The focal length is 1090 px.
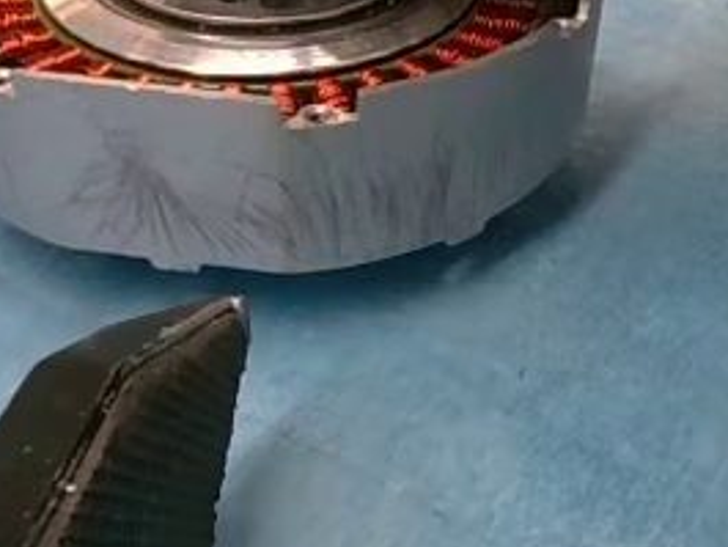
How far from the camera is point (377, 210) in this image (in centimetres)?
12.7

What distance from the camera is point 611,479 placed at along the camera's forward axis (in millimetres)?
119

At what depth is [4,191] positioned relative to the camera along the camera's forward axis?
0.135 metres

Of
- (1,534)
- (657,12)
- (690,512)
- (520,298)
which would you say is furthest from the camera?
(657,12)

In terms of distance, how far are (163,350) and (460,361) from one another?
0.167ft

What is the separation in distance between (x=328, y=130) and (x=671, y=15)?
0.104 meters

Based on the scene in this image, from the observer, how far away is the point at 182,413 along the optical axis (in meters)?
0.092

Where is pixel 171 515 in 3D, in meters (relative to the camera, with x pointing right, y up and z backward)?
(-0.015, -0.019, -0.090)

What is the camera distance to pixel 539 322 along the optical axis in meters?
0.137

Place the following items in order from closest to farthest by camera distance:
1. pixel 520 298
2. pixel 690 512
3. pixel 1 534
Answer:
pixel 1 534
pixel 690 512
pixel 520 298

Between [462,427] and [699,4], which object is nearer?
[462,427]

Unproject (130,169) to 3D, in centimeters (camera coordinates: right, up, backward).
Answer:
(-2.5, 1.2, -12.4)

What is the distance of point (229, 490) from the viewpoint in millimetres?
120

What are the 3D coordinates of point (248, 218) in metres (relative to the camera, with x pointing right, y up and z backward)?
(-0.013, 0.006, -0.127)

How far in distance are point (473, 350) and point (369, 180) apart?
0.084 feet

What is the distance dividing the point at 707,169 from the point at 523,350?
5.0cm

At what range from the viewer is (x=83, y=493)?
0.236 ft

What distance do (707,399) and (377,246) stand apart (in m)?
0.044

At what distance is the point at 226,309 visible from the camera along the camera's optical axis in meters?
0.104

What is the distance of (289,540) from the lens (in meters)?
0.115

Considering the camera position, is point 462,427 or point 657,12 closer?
point 462,427

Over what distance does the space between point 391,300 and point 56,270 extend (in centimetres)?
4.3

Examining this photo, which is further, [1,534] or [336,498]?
[336,498]
